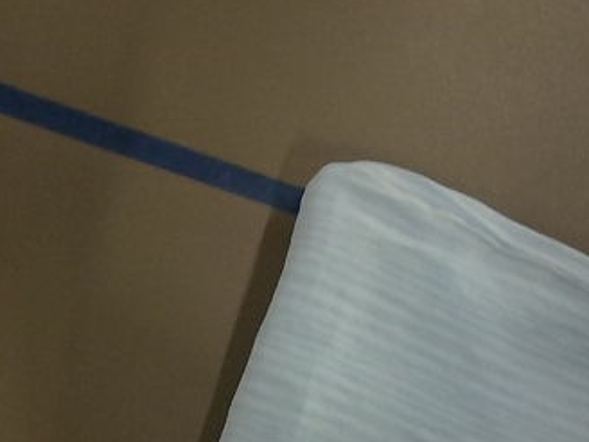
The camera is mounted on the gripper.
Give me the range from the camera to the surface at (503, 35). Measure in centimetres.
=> 32.6
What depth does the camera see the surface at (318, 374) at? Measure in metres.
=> 0.273
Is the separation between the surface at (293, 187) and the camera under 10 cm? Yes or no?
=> No
